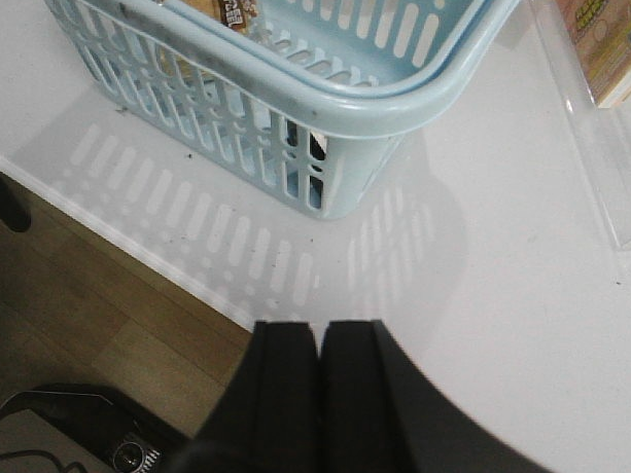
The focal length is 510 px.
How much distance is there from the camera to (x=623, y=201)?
1.430ft

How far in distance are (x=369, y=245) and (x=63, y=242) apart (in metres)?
1.04

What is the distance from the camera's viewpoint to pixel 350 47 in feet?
1.52

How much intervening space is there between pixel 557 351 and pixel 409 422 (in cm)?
34.4

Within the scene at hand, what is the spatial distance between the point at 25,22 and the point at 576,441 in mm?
575

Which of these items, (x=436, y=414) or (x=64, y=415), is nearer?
(x=436, y=414)

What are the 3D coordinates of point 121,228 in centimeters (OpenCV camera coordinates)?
(-15.0, -0.6, 39.2)

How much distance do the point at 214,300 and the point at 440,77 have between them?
0.23 m

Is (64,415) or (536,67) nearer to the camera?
(536,67)

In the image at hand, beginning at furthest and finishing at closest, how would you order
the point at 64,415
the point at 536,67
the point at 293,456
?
the point at 64,415 → the point at 536,67 → the point at 293,456

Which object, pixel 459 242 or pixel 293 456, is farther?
pixel 459 242

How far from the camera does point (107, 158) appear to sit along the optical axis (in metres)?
0.42

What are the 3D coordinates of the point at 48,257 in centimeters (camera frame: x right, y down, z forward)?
(-63.1, 5.0, 120.3)

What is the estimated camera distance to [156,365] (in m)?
1.12

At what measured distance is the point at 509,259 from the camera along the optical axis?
405 millimetres

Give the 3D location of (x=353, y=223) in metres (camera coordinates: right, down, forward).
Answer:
(0.031, -0.010, 0.409)

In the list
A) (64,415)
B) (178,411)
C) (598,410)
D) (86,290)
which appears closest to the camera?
(598,410)

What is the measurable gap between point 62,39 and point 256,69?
333 mm

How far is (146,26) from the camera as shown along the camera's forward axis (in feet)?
0.80

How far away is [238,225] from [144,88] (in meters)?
0.12

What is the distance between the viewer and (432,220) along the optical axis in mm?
415

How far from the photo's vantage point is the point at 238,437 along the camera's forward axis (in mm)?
79

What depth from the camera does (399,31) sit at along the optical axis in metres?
0.43
